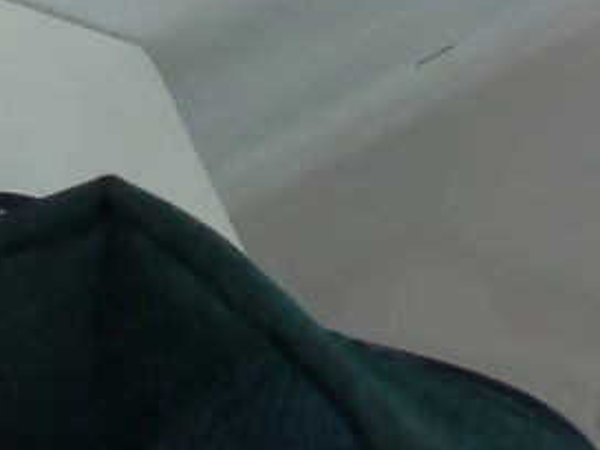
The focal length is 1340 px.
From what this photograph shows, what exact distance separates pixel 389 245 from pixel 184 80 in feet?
2.075

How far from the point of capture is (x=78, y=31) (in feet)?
2.620

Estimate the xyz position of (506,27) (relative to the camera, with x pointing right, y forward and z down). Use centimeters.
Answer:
(20.4, 134.6, -19.7)

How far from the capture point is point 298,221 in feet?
5.349

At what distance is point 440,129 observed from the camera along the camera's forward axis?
158.8cm

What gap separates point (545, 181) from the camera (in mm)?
1577

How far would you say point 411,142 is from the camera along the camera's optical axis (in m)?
1.595

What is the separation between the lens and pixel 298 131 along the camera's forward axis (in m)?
1.385

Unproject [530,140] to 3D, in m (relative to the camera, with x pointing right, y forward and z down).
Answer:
(0.264, 1.573, -0.099)

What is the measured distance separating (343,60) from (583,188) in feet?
1.612

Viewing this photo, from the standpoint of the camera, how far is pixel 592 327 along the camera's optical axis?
1594 mm

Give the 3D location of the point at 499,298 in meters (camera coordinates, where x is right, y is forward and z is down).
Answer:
(0.230, 1.604, 0.085)

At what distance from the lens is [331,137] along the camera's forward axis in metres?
1.483

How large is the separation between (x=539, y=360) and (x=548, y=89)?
1.032 ft

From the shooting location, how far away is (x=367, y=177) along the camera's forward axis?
1.609 meters
